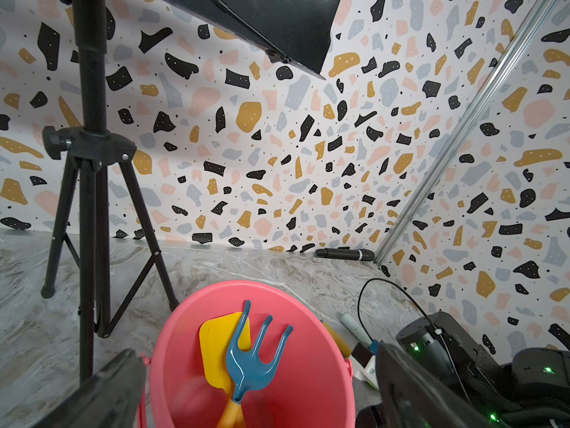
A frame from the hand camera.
| depth to the point at <105, 321> | 333 mm |
| the point at <375, 204> camera depth | 816 mm |
| depth at the point at <484, 168> | 721 mm |
| the point at <188, 181> camera depth | 550 mm |
| the point at <57, 297> camera distance | 368 mm |
| nearer the camera, the point at <366, 196> or the point at <182, 99> | the point at <182, 99> |
| est. distance the point at <182, 99> to the point at <105, 321> | 400 mm |
